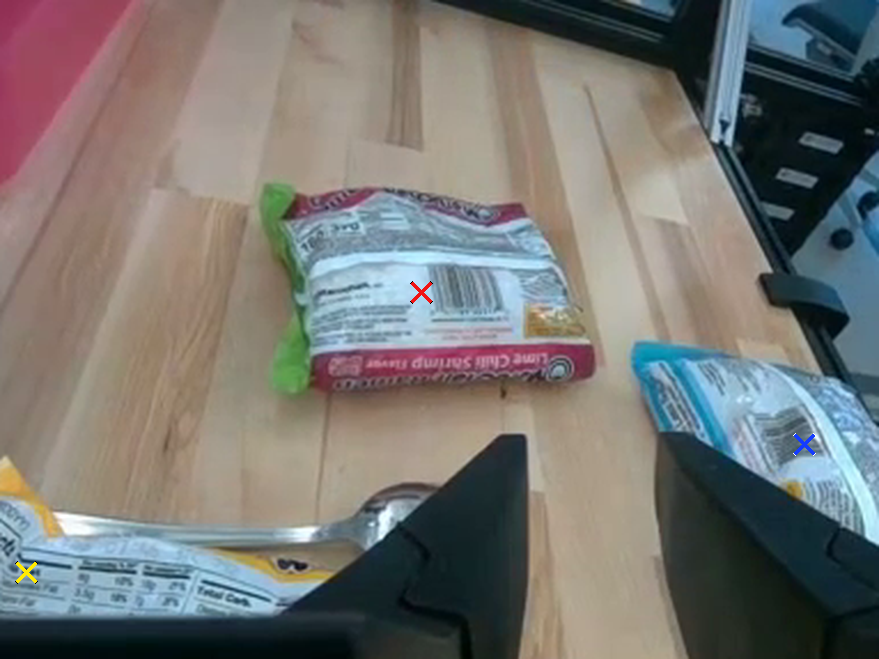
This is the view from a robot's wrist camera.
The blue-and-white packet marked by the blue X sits 31.2 cm from the camera.
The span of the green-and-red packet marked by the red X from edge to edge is 11.9 cm.
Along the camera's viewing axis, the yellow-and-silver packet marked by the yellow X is 18.7 cm out.
